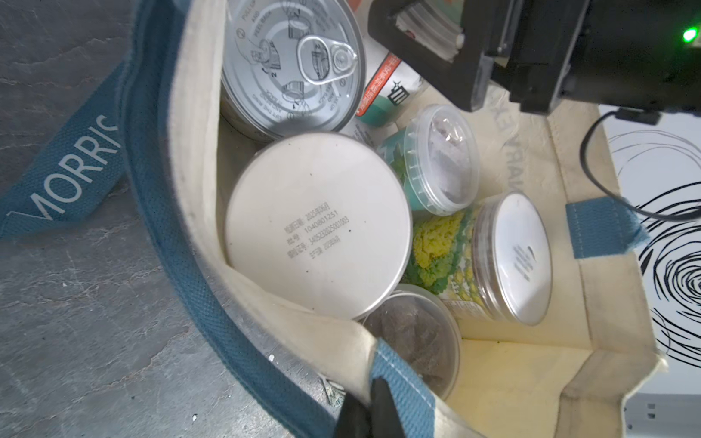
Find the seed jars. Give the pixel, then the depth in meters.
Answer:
(317, 224), 0.129 meters

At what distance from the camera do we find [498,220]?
0.581 feet

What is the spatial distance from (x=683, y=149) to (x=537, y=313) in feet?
1.921

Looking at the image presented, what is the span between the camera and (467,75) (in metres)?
0.136

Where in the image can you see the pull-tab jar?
(289,56)

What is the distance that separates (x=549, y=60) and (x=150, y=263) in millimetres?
272

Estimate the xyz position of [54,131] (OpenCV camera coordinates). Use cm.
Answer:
(-19.9, -5.5, 20.7)

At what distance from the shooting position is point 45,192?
195mm

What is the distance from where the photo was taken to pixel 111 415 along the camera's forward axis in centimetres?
20.1

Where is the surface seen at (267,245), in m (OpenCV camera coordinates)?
(-0.034, 0.011, 0.121)

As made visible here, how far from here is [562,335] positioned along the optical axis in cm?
20.2

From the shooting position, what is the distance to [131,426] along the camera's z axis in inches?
8.11

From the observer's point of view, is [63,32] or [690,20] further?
[63,32]

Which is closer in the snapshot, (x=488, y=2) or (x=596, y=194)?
(x=488, y=2)

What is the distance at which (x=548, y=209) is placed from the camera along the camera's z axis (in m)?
0.208

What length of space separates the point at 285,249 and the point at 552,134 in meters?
0.200

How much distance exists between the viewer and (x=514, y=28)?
0.387 ft

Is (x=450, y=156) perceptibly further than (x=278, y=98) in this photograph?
Yes

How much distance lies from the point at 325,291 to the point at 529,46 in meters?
0.128
